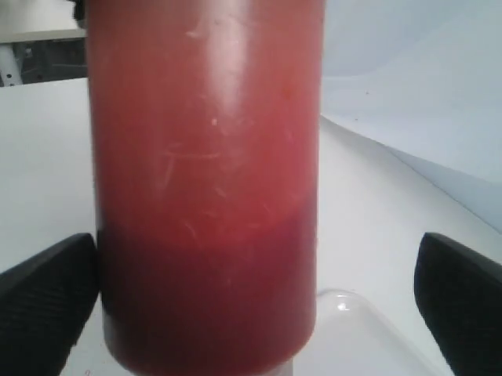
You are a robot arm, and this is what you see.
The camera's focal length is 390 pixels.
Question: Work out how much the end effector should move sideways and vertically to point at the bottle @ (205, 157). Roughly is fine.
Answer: left: 0.01 meters, up: 0.05 meters

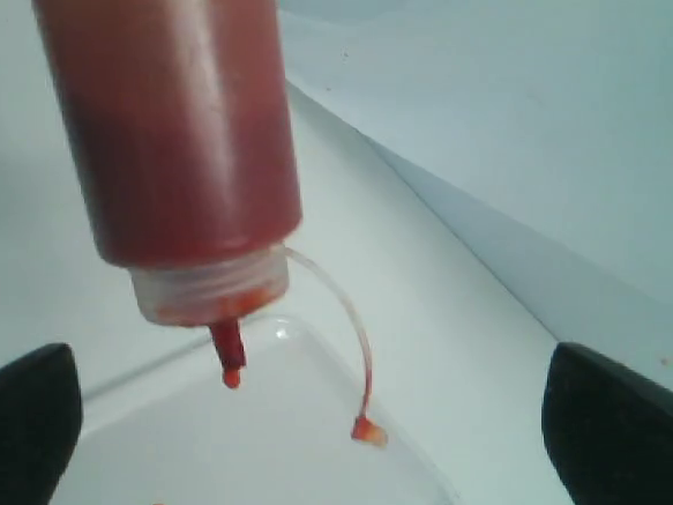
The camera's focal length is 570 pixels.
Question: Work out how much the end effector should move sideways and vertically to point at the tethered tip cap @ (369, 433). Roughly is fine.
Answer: right: 0.05 meters, down: 0.18 meters

